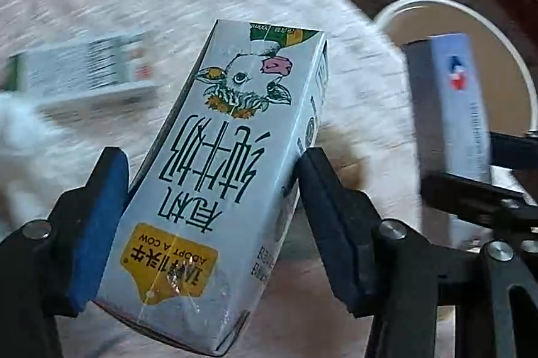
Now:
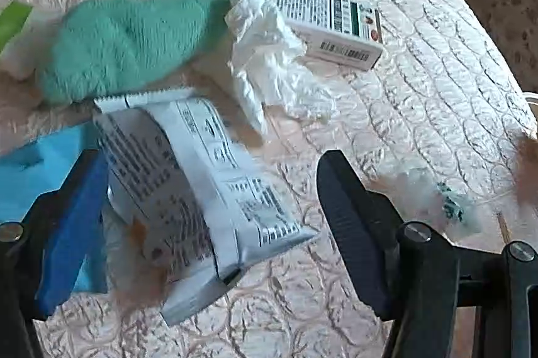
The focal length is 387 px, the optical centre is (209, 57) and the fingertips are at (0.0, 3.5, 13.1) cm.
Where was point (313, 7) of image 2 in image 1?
[70, 69]
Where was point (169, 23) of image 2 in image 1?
out of view
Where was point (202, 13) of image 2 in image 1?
out of view
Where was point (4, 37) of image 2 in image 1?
out of view
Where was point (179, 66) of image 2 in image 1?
out of view
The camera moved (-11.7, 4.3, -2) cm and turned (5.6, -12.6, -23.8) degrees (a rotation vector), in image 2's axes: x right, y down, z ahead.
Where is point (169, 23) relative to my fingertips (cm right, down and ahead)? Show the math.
Match in image 1: out of view, so can't triangulate
Depth by eye ≈ 23.1 cm
Right of the camera = (x − centre x) × depth / focal length = (169 − 209) × 23.1 / 387 = -2.4 cm
Down from the camera = (y − centre y) × depth / focal length = (23 − 57) × 23.1 / 387 = -2.0 cm
From the fingertips = (right, down, depth) − fingertips = (-2.4, -2.0, 23.1) − (0.0, 3.5, 13.1) = (-2.4, -5.5, 10.0) cm
Is that point where the fingertips would close? no
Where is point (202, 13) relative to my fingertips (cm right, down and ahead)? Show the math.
Match in image 1: out of view, so can't triangulate
Depth by eye ≈ 24.1 cm
Right of the camera = (x − centre x) × depth / focal length = (202 − 209) × 24.1 / 387 = -0.4 cm
Down from the camera = (y − centre y) × depth / focal length = (13 − 57) × 24.1 / 387 = -2.7 cm
From the fingertips = (right, down, depth) − fingertips = (-0.4, -2.7, 24.1) − (0.0, 3.5, 13.1) = (-0.4, -6.2, 11.0) cm
Is that point where the fingertips would close? no
